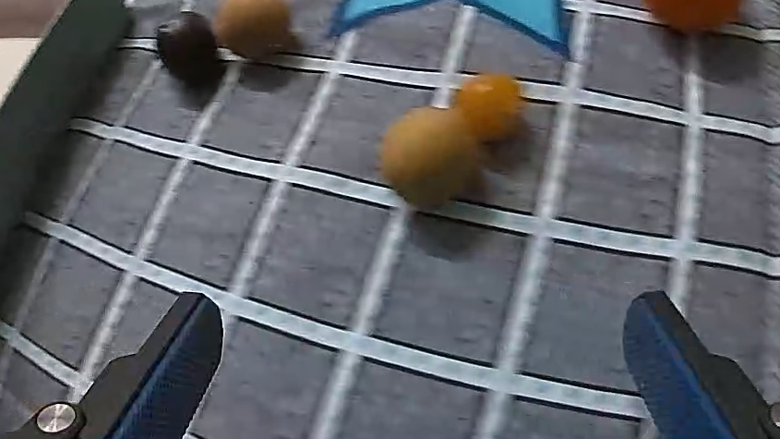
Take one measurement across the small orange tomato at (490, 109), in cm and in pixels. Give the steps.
Physical size ≈ 2.0 cm
Opposite edges: (478, 76), (503, 143)
Size in the image = sqrt((503 - 478)^2 + (143 - 76)^2) = 72 px
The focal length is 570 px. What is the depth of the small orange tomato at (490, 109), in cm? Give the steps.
Distance = focal length * physical size / size in the image = 570 * 2.0 / 72 = 15.8 cm
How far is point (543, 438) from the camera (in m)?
0.121
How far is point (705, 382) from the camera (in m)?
0.077
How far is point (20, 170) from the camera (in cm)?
18.4
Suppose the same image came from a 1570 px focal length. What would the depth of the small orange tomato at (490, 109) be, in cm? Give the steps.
Distance = focal length * physical size / size in the image = 1570 * 2.0 / 72 = 43.6 cm
